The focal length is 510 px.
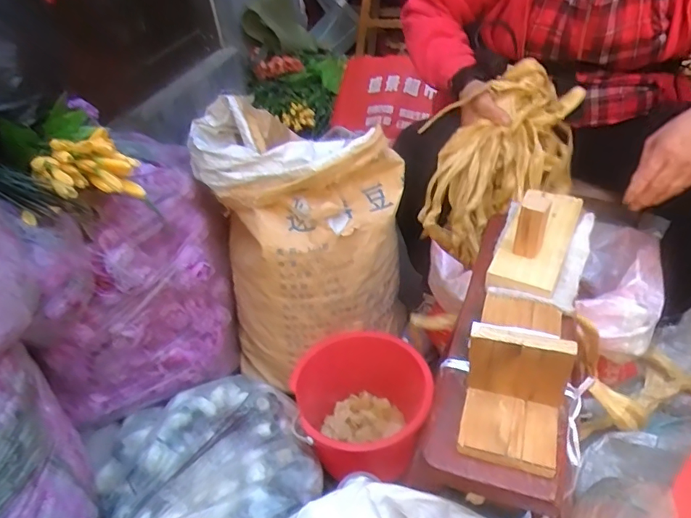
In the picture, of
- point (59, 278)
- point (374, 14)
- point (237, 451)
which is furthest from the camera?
point (374, 14)

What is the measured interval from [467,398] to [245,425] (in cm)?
43.1

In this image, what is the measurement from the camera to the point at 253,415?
0.817m

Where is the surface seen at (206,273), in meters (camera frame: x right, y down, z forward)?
(-0.228, 0.023, 0.842)

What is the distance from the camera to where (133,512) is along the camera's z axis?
67.7 centimetres

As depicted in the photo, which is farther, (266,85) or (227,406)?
(266,85)

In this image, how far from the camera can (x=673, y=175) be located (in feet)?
2.356

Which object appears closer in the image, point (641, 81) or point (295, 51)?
point (641, 81)

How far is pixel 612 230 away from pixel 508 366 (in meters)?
0.627

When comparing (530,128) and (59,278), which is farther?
(530,128)

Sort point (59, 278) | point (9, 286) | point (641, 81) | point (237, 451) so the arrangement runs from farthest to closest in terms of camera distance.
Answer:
point (641, 81) → point (237, 451) → point (59, 278) → point (9, 286)

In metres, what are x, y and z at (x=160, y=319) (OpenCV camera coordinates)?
(-0.285, 0.094, 0.794)

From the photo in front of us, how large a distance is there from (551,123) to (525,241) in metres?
0.386

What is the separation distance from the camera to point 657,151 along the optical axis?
0.721 m

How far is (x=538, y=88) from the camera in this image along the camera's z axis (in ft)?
2.833

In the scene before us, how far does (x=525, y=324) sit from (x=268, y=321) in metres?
0.461

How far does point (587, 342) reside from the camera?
0.760 meters

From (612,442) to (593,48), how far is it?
25.04 inches

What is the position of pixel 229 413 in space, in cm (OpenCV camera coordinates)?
(-18.2, 24.4, 80.9)

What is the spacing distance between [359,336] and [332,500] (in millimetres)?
352

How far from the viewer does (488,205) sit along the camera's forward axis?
2.920ft

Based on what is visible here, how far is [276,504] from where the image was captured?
2.252ft

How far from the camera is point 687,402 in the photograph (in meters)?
0.886
